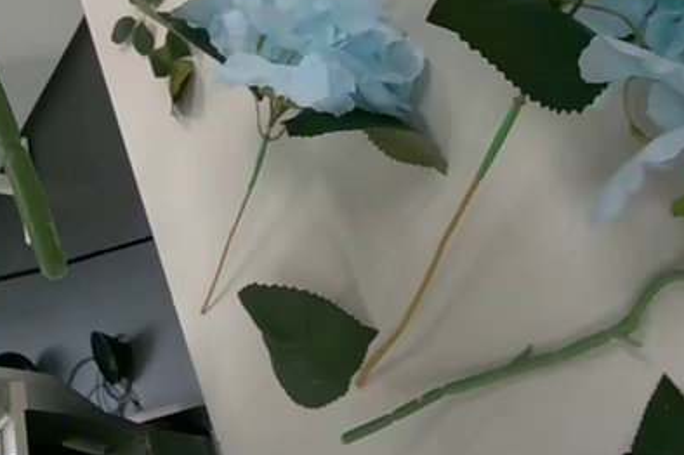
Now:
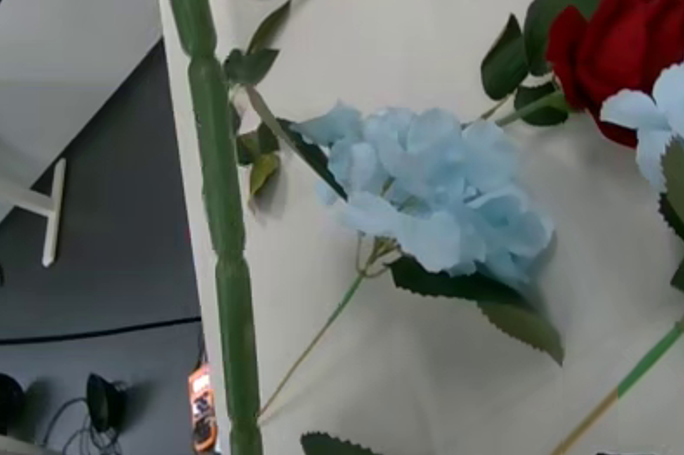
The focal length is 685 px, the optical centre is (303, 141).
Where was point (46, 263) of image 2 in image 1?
[28, 240]
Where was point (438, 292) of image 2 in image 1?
[323, 130]
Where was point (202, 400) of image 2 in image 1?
hidden
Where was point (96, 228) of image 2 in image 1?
[70, 196]
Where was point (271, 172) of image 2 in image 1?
[186, 77]
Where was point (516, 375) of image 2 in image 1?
[411, 194]
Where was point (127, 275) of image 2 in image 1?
[109, 233]
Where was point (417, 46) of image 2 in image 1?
out of view
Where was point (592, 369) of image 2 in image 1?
[470, 169]
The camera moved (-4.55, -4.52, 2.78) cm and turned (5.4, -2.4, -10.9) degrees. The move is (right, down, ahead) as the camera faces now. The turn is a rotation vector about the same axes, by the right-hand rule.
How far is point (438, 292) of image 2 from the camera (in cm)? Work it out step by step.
Match in image 1: (323, 130)
Lens distortion: small
Corrected for the turn = (323, 130) rotated by (-5.4, 2.4, 10.9) degrees = (347, 201)
Shift in x = 347 - 438 = -91 px
Pixels from centre = 347 - 303 = 44 px
Depth = (focal length * move right - pixels from centre * move ahead) / shift = (685 * (-4.55) - 44 * 2.78) / (-91) = (-3116.75 - 122.32) / (-91) = -3239.07 / (-91) = 35.6 cm
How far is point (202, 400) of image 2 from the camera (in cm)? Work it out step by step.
Match in image 1: hidden, so can't triangulate
Depth by eye ~ 180.7 cm
